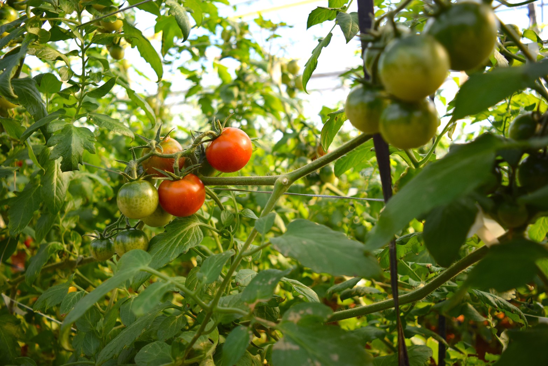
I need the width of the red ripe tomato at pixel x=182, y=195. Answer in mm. Around 34 millimeters.
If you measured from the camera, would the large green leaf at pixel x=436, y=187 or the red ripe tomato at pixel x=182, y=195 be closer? The large green leaf.
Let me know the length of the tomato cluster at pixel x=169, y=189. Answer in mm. Around 145 millimeters.
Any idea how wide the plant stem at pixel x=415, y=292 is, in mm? Around 7 millimeters.
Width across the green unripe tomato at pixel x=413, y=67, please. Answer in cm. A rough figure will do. Around 3 centimeters.
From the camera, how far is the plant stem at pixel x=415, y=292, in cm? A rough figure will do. Around 32 centimeters.
